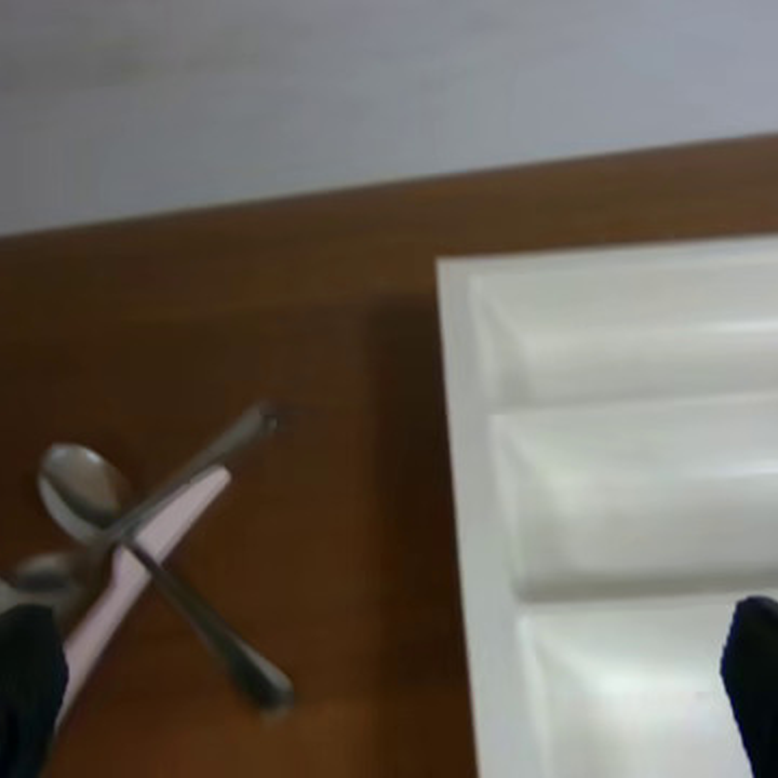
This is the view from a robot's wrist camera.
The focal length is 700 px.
What distance along the pointing axis separates the jaws from the metal utensil at (83,487)?
[A] 19.3 inches
[B] 39.9 inches
[C] 9.3 inches

[C] 9.3 inches

What distance along the pointing axis separates the jaws from the white container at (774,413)?
[A] 8.6 inches
[B] 14.1 inches
[C] 38.3 inches
[D] 23.3 inches

[A] 8.6 inches

In which direction and by how much should the end effector translate sideways to align with the white container?
[A] right: 6.9 inches
[B] left: 6.9 inches

[A] right: 6.9 inches

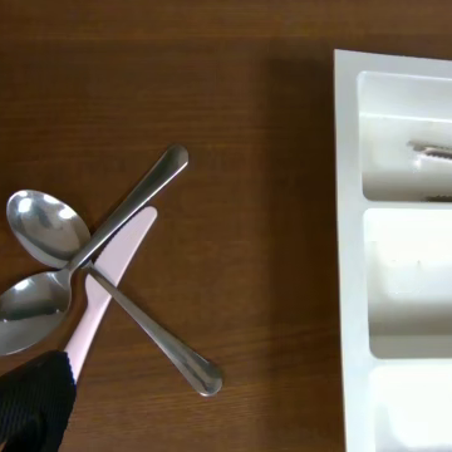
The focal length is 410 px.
What distance along the pointing axis separates the jaws from the thin metal handle at (199,371)?
[A] 5.5 inches
[B] 8.4 inches
[C] 3.6 inches

[A] 5.5 inches

In which direction and by how much should the end effector translate sideways to align with the thin metal handle at (199,371)?
[A] right: 1.9 inches
[B] left: 1.9 inches

[B] left: 1.9 inches

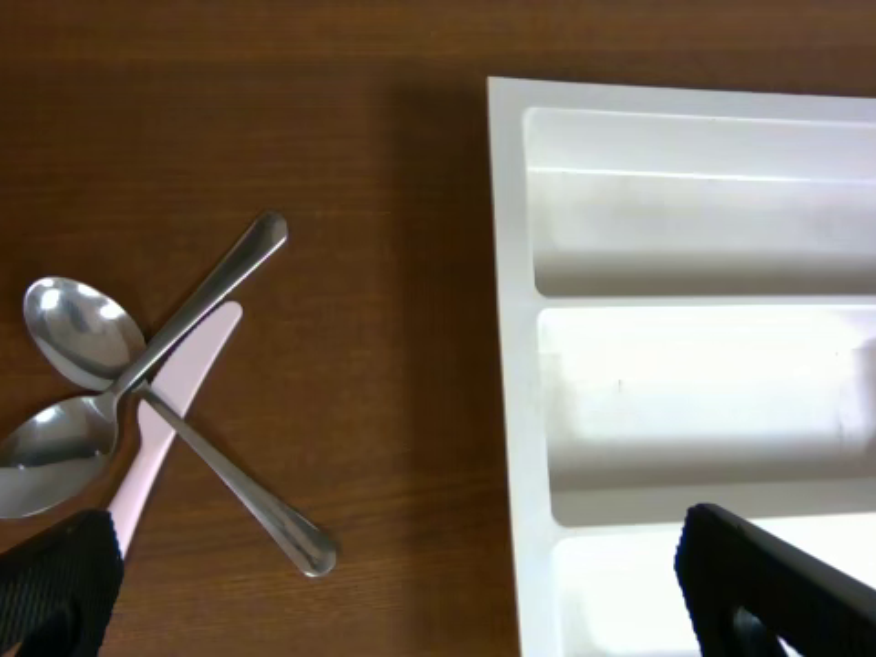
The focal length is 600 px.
What distance along the pointing axis separates the jaws from the white container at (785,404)?
[A] 8.1 inches
[B] 13.1 inches

[A] 8.1 inches

In which direction and by how much should the end effector translate sideways to align with the white container?
[A] right: 8.4 inches
[B] left: 8.4 inches

[A] right: 8.4 inches

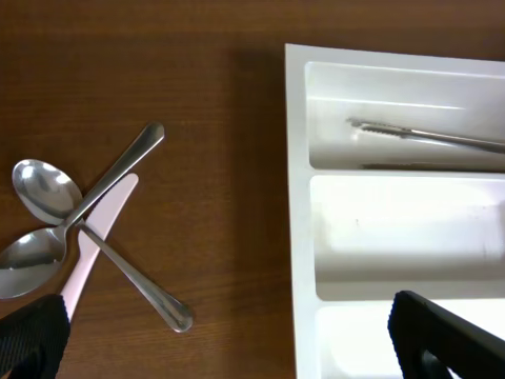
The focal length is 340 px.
What distance along the pointing axis separates the jaws from the pale pink utensil at (102,216)?
[A] 34.3 inches
[B] 7.1 inches
[C] 3.2 inches
[D] 15.6 inches

[B] 7.1 inches

In which direction and by how much should the end effector translate sideways to align with the metal utensil at (27,263)?
[A] left: 6.3 inches
[B] right: 6.3 inches

[A] left: 6.3 inches

